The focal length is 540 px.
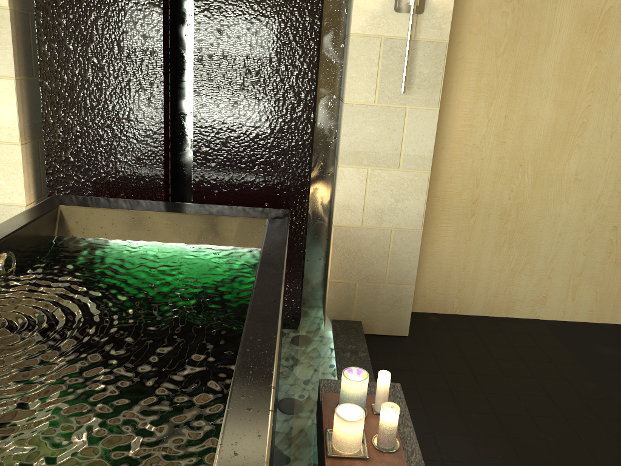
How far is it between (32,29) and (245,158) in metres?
1.23

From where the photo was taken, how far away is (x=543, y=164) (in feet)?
9.90

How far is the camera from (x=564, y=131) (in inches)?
117

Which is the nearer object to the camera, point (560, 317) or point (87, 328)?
point (87, 328)

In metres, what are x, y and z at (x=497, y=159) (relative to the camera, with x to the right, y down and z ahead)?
(1.05, -0.37, 3.01)

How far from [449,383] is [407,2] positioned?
1775 millimetres

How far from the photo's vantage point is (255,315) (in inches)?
56.1

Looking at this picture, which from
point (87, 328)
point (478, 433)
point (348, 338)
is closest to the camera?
point (87, 328)

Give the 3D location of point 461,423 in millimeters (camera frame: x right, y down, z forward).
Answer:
(632, 834, 2255)

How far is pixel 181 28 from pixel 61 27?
570 millimetres

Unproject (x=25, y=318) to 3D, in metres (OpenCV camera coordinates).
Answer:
(-0.82, 0.27, 1.55)

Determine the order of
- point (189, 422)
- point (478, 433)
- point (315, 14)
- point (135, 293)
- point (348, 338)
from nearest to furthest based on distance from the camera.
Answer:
point (189, 422), point (135, 293), point (478, 433), point (315, 14), point (348, 338)

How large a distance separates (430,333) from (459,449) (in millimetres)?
959

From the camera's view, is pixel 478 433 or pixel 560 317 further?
pixel 560 317

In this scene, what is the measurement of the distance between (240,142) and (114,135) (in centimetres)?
62

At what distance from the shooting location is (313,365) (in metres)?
2.58

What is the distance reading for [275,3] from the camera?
2.47m

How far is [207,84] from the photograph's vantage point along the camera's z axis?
2568 millimetres

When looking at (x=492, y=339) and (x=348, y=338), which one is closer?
(x=348, y=338)

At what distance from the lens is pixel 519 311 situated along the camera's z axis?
3.28 m

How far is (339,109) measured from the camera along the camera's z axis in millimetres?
2855

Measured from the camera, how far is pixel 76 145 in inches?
104

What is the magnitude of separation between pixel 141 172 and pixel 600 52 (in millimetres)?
2470
